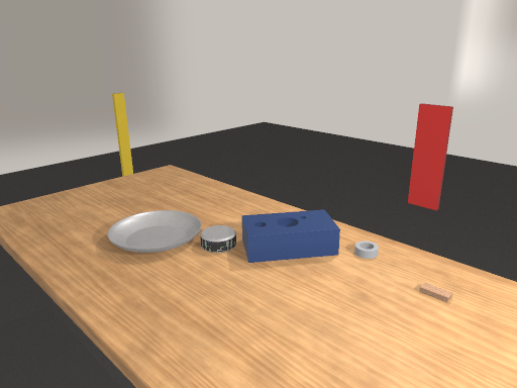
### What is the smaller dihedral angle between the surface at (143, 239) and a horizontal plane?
approx. 0°

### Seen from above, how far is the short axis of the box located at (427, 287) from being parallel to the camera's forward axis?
approx. 44°

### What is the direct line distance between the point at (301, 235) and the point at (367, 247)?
approx. 0.17 m

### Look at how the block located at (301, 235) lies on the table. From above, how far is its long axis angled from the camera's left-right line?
approx. 9°

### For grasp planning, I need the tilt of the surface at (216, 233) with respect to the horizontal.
approx. 1°

